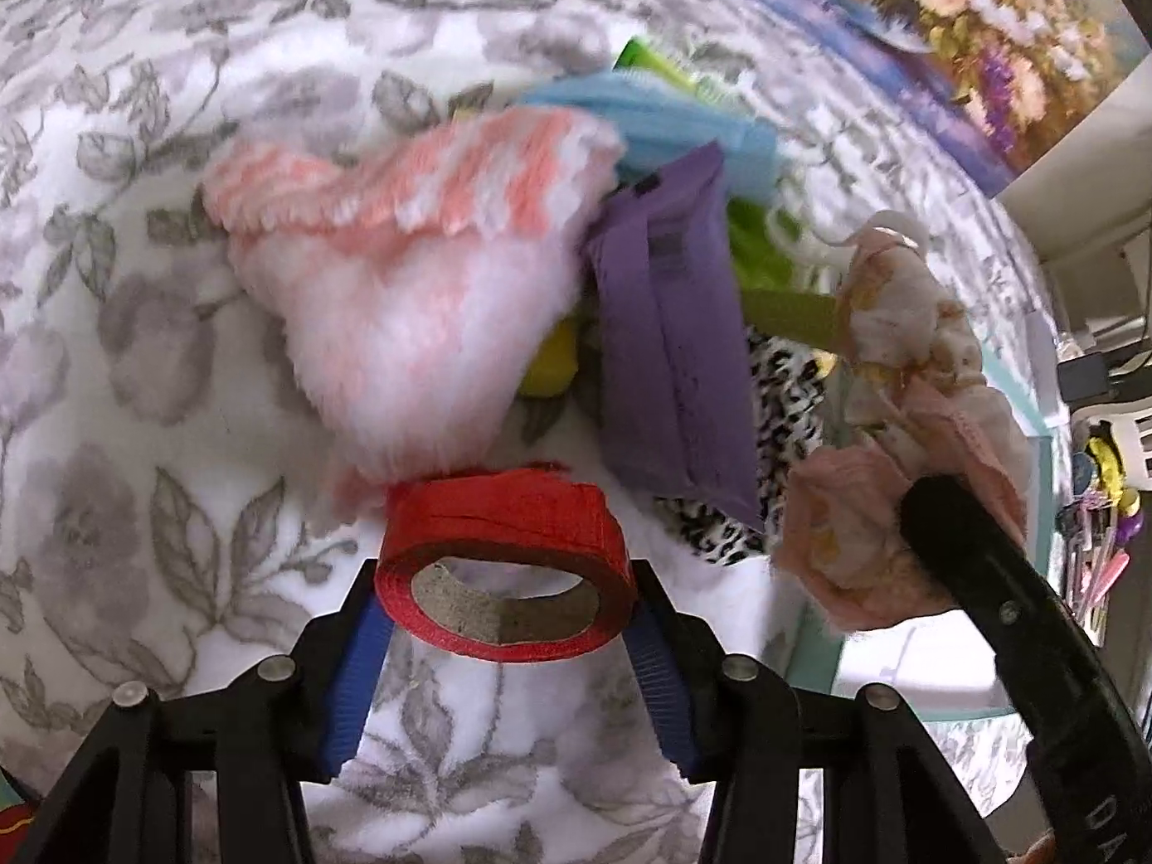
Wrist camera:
**To reach the red tape roll, which vertical direction in the picture must the purple packet travel? Return JSON.**
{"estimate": "down"}

**Quick check: is the red tape roll less than 2.6 cm wide? Return JSON.**
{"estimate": false}

